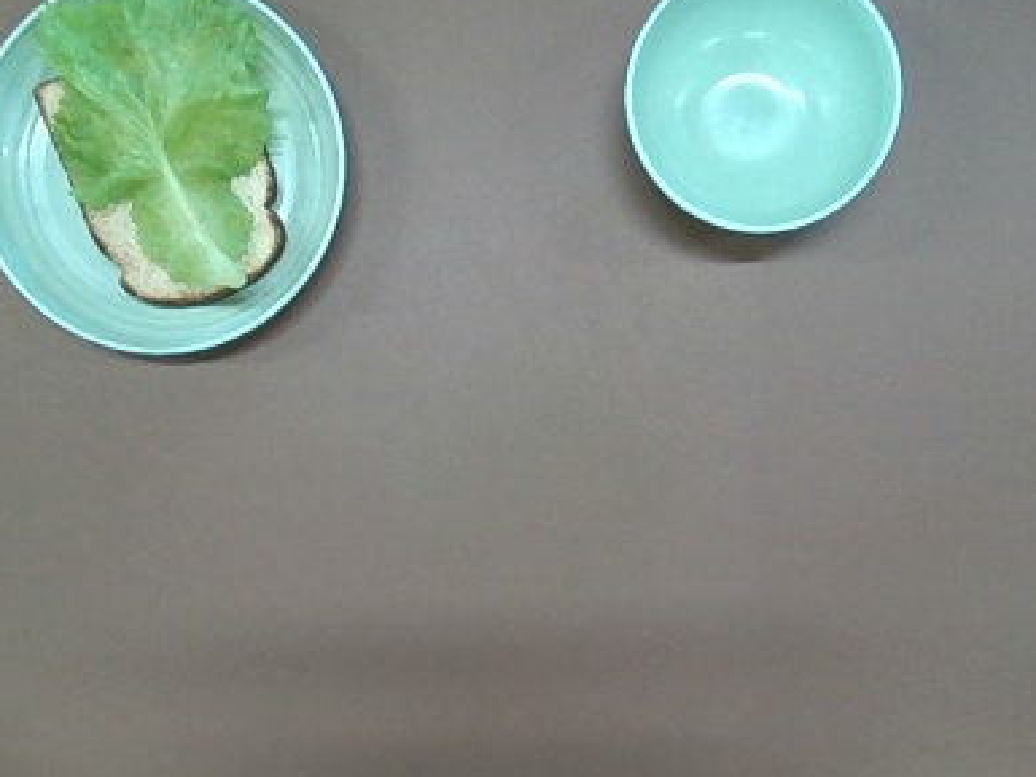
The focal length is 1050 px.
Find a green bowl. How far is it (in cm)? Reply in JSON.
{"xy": [762, 92], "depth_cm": 54.6}
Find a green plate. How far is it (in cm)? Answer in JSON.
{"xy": [30, 237], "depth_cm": 55.4}
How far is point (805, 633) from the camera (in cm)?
58.0
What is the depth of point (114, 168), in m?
0.539
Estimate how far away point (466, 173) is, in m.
0.565
